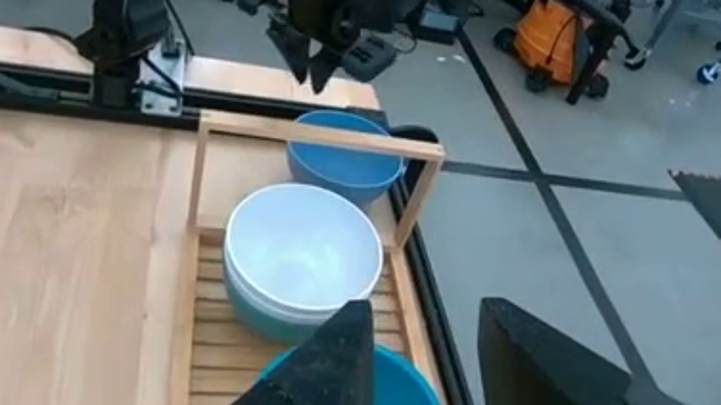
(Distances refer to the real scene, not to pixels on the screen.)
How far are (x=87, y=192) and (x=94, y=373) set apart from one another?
23.4 centimetres

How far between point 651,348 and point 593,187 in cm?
81.9

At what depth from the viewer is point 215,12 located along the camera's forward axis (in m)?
2.899

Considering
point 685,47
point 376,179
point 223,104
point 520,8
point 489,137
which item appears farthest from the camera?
point 685,47

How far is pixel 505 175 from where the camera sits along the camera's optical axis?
2.500 m

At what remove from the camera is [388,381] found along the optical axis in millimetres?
499

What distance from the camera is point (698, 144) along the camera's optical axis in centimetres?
315.5

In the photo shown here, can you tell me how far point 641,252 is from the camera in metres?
2.363

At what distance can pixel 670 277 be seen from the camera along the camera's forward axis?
2.301m

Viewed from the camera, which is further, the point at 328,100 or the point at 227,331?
the point at 328,100

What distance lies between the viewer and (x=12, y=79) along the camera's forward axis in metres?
0.767

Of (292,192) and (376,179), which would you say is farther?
(376,179)

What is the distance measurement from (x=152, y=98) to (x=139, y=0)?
0.143 meters

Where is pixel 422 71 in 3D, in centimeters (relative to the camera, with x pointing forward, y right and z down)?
(297.3, 29.7, -62.2)

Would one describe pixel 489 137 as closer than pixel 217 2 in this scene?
Yes

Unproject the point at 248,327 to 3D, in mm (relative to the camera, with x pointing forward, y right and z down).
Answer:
(619, -113, 125)

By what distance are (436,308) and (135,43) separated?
47.0 centimetres

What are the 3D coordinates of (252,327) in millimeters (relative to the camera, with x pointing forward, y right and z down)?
(589, -104, 119)

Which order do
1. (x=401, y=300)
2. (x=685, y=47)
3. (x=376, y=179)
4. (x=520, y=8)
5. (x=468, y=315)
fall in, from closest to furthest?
(x=401, y=300) < (x=376, y=179) < (x=468, y=315) < (x=520, y=8) < (x=685, y=47)

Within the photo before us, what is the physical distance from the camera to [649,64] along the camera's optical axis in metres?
3.798

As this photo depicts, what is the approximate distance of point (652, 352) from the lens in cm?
198.8

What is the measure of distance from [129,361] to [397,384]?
0.253 m

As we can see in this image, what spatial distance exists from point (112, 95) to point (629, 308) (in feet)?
6.189
